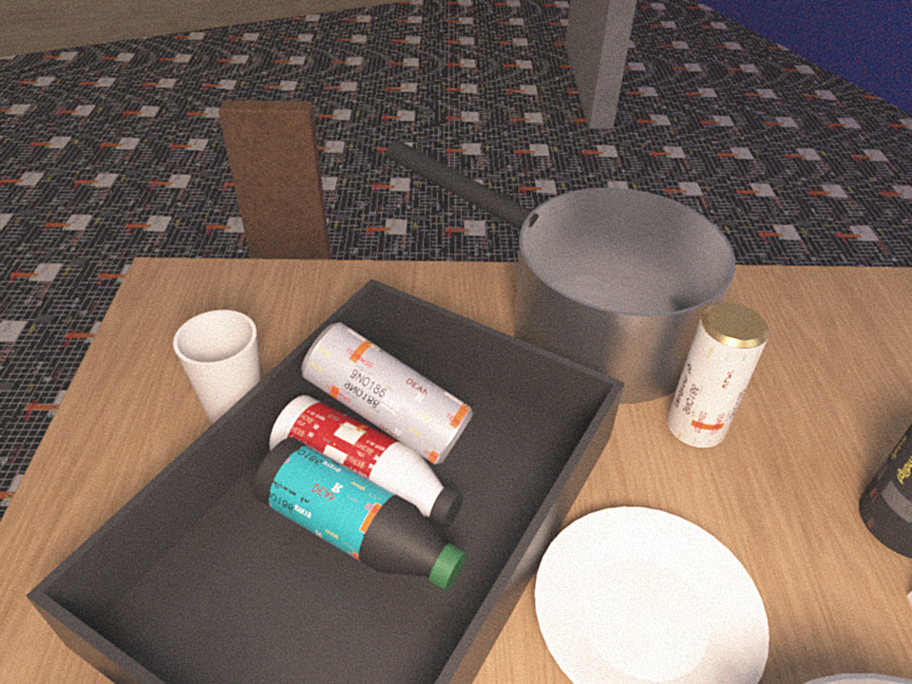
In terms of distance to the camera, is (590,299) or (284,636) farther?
(590,299)

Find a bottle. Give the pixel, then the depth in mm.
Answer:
(354, 514), 513 mm

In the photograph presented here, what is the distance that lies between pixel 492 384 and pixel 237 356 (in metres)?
0.239

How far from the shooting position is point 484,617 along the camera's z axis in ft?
1.521

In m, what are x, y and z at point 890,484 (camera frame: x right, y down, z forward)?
(0.336, 0.111, 0.565)

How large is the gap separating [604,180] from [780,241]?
601 millimetres

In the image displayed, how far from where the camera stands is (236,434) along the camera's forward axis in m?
0.592

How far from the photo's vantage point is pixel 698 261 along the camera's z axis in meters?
0.744

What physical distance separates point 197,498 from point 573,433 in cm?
32.6

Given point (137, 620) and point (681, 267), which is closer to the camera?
point (137, 620)

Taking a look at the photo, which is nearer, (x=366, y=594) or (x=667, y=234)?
(x=366, y=594)

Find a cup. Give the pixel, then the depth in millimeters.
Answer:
(216, 346), 638 millimeters

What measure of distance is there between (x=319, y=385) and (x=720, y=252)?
403 mm

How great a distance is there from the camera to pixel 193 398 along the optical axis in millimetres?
690

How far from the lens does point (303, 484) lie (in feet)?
1.728

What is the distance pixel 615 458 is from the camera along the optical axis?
650 mm

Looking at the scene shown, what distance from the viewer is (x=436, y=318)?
68.0cm

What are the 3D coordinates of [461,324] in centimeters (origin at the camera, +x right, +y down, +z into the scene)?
(0.5, -1.6, 66.6)

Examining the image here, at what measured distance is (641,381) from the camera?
674 mm
